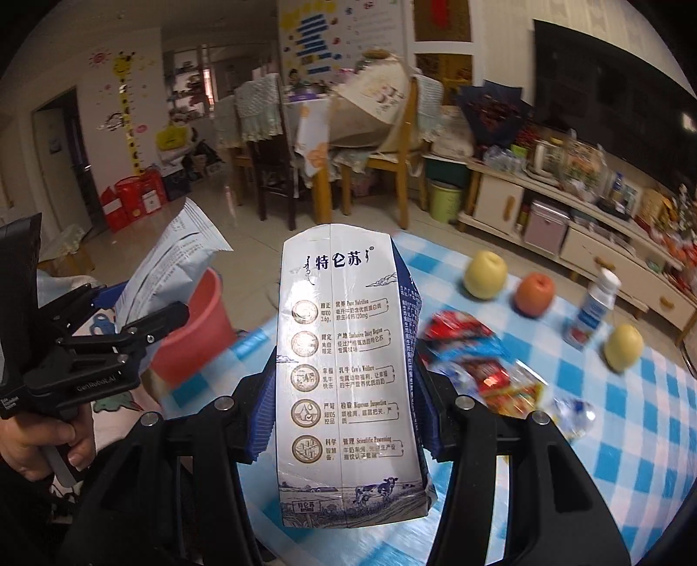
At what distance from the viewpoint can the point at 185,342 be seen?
326mm

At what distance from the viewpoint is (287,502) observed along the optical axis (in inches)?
2.72

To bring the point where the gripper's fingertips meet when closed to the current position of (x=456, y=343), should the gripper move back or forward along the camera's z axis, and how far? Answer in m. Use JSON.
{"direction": "forward", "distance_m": 0.174}

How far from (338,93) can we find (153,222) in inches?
82.77

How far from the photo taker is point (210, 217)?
1.93 meters

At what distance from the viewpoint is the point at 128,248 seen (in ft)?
5.52

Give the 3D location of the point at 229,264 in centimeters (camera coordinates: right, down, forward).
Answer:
(-63.1, -11.3, 137.3)

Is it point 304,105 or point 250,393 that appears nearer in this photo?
point 250,393

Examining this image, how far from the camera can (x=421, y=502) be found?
0.07m

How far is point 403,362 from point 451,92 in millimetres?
1868

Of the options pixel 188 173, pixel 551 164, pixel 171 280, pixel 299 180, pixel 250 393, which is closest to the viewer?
pixel 250 393

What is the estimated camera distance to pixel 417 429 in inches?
3.28

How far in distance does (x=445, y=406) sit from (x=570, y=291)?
149.7 centimetres

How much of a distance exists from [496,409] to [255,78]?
5941 millimetres

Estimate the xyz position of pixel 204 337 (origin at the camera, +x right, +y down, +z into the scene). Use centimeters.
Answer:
(-20.9, 8.0, 35.7)

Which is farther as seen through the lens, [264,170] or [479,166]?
[264,170]

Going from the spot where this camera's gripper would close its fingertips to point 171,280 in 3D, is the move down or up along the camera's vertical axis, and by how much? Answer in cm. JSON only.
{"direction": "up", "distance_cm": 3.9}

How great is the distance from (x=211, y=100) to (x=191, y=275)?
177.50 inches

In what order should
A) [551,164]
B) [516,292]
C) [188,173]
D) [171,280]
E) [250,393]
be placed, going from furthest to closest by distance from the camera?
[188,173] → [551,164] → [516,292] → [171,280] → [250,393]

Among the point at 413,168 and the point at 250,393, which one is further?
the point at 413,168

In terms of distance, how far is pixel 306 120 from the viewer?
3.834 feet

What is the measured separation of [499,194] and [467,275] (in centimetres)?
110.7

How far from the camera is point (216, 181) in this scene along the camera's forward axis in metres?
2.77

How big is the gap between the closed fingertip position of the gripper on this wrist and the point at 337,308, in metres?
0.03

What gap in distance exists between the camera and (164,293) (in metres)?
0.14

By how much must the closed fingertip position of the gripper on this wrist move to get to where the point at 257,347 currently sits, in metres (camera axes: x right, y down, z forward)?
(-0.126, 0.054, 0.231)

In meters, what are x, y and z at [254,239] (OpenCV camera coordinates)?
(-0.555, -0.276, 1.560)
